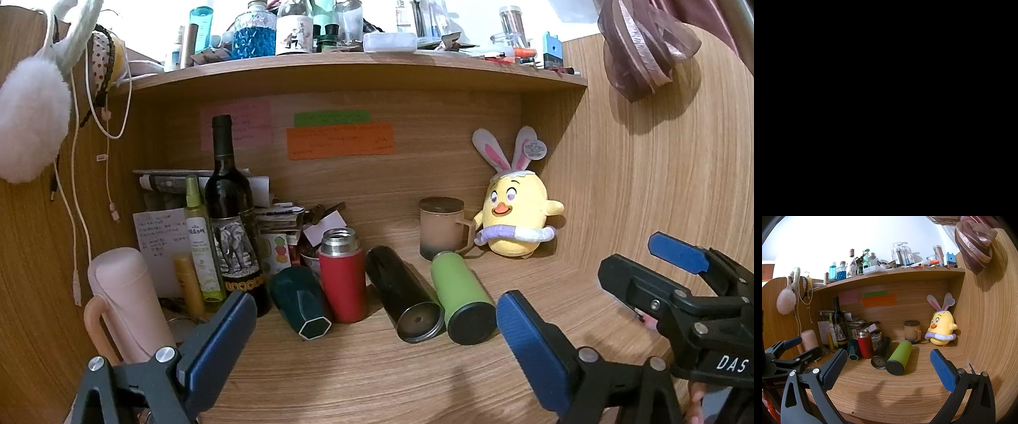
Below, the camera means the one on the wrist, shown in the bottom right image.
Q1. How far is the green tumbler seen at (899, 358) from where the picture was taken?
A1. 12.3 in

Q2. How far is the dark teal hexagonal cup seen at (853, 351) from where the picture was taken?
A2. 16.0 in

Q3. How far is the lidded tan mug seen at (912, 332) from where the picture was taken?
A3. 19.8 in

Q4. How far is the red flask seen at (865, 344) from where the picture was taken?
A4. 16.1 in

